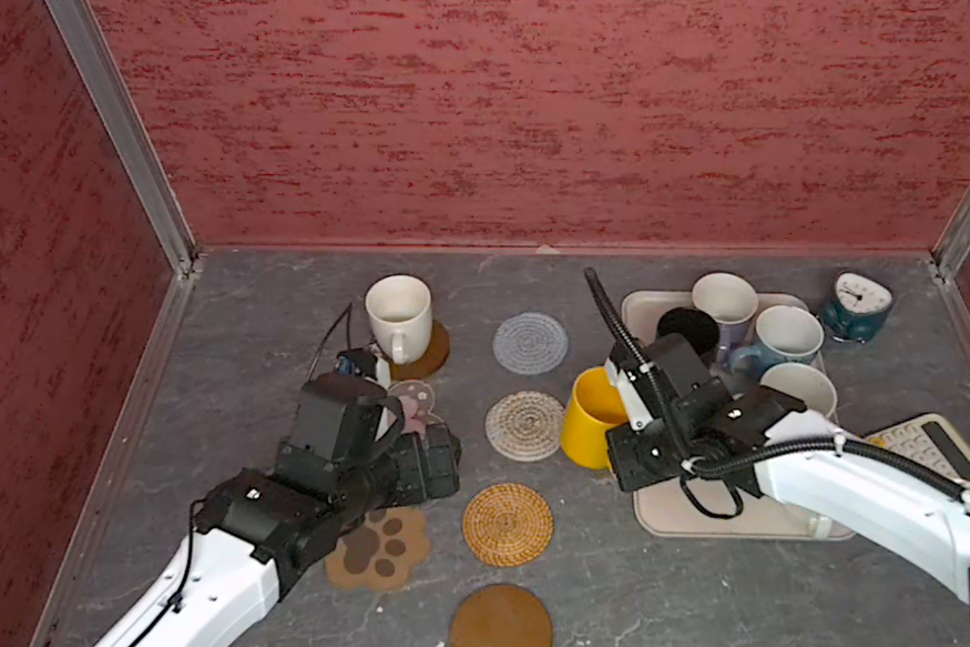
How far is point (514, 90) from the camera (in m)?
1.04
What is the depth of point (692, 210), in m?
1.20
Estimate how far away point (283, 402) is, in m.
1.07
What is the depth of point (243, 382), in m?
1.09
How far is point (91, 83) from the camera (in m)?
1.02
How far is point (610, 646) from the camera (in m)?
0.87
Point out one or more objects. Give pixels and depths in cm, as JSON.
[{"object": "white mug with handle", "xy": [399, 306], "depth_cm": 107.0}, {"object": "brown wooden round coaster", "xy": [502, 636], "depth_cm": 87.1}, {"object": "teal cat mug", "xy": [856, 311], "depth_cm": 111.3}]
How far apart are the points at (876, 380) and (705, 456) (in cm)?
55.9
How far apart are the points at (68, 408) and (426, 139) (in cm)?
57.1
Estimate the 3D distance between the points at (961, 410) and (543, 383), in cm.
55.6
